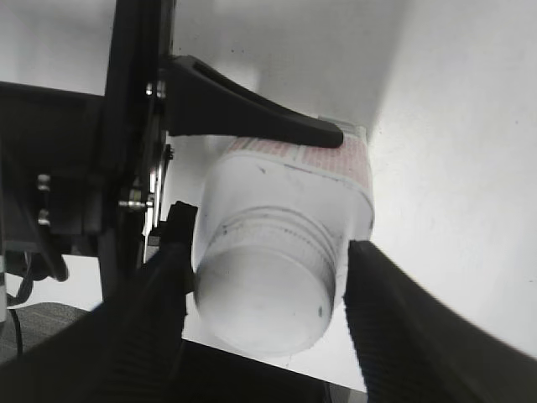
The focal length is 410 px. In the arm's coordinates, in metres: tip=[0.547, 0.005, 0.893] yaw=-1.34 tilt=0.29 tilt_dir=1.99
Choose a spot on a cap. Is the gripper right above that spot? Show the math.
Cap: pixel (264, 294)
Spot straight below the gripper: (266, 272)
Offset right in the image ≈ 0.005 m
Offset up in the image ≈ 0.006 m (measured in the arm's xy plane; from this camera angle, the point appears below the landing spot)
Image right, in the arm's axes = (cos(yaw), sin(yaw)) = (cos(-1.34), sin(-1.34)) = (0.229, -0.973)
Image up, in the arm's axes = (-sin(yaw), cos(yaw)) = (0.973, 0.229)
Move = offset right × image right + offset up × image up = 0.005 × (0.229, -0.973) + 0.006 × (0.973, 0.229) = (0.007, -0.003) m
Target = tip + move = (0.547, 0.005) + (0.007, -0.003) = (0.554, 0.002) m
Distance to move = √(0.007² + (-0.003)²) = 0.008 m
Lined up (within 0.02 m)? 0.008 < 0.02, so yes
